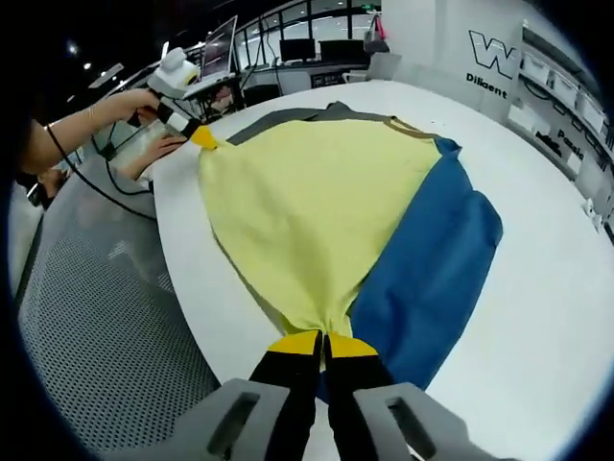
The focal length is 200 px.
What's the camera's distance to the garment at (318, 206)?

That's 0.206 metres.

The blue sleeve at (436, 269): more than 0.2 metres from the lens or not? Write 1 for yes and 0 for no.

0

Determine whether point (202, 127) or point (457, 245) is closer to the camera.

Point (457, 245) is closer.

